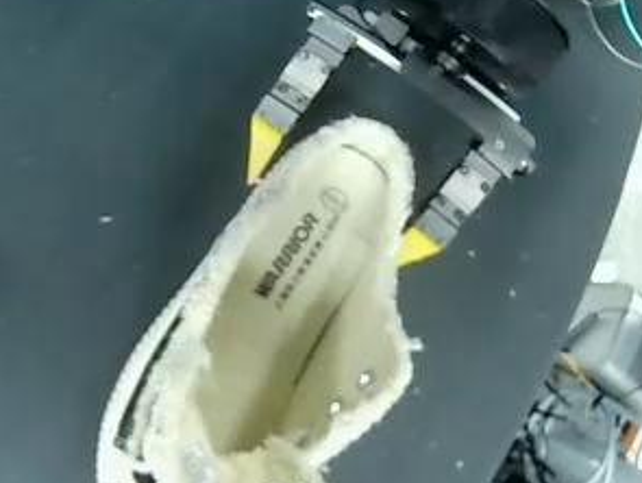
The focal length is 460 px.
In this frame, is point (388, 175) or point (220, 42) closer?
point (388, 175)

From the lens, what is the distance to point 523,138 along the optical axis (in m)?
0.219

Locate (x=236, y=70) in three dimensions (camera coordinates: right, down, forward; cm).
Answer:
(-5.0, -10.8, 26.9)

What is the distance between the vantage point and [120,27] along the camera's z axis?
0.831ft

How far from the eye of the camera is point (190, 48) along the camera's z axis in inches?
10.37

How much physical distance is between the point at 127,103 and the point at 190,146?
0.049m

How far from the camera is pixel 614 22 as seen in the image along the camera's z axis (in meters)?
0.382

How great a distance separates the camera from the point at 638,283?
1.320m

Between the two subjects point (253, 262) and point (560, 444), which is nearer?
point (253, 262)

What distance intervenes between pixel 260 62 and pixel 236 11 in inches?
1.65

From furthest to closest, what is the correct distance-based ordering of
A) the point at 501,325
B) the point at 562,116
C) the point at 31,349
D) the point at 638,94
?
the point at 638,94
the point at 562,116
the point at 501,325
the point at 31,349

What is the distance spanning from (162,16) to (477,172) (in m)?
0.213

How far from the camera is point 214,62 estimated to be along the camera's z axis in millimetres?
266

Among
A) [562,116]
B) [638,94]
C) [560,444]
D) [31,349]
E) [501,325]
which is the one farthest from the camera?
[560,444]

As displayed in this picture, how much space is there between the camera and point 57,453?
220mm

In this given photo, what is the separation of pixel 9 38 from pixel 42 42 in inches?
1.06

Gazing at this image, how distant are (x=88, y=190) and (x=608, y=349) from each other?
40.50 inches

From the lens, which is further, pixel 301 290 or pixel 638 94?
pixel 638 94

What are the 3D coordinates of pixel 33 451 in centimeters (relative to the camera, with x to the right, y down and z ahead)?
(-17.3, 11.9, 21.5)

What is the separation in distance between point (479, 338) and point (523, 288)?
0.052 m

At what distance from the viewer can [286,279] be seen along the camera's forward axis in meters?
0.241

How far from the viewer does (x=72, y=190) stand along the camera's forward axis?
23.9 centimetres

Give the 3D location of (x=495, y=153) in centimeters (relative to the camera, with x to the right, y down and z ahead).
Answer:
(8.8, -4.7, 22.1)
